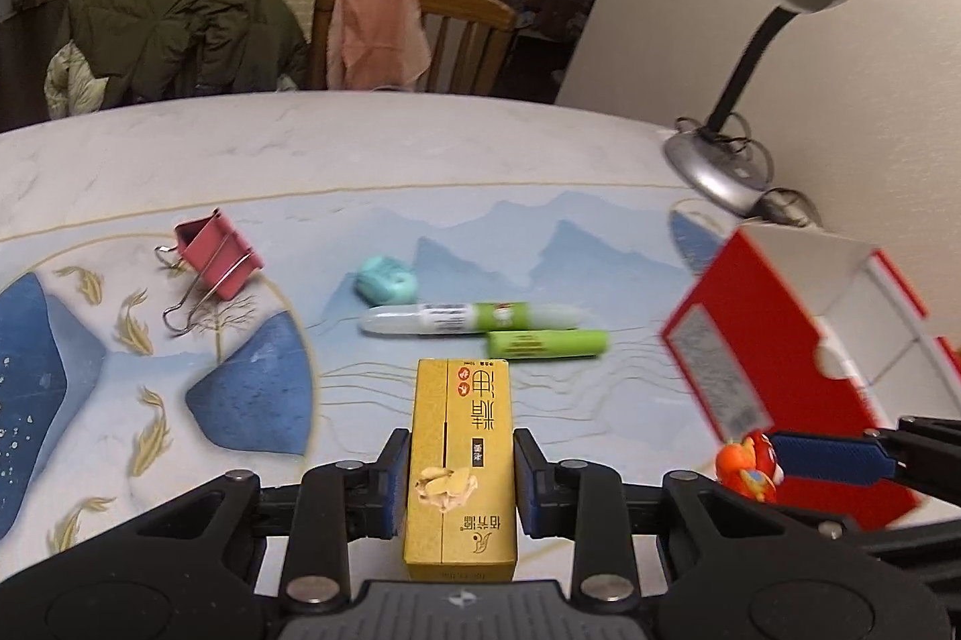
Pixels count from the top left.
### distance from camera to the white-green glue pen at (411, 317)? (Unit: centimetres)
28.9 cm

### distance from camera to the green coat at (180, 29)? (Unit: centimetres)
82.4 cm

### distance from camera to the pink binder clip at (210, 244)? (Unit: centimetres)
24.9 cm

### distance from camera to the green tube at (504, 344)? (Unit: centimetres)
29.3 cm

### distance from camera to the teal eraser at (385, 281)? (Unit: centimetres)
29.6 cm

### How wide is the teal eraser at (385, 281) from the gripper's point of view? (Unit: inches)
1.5 in

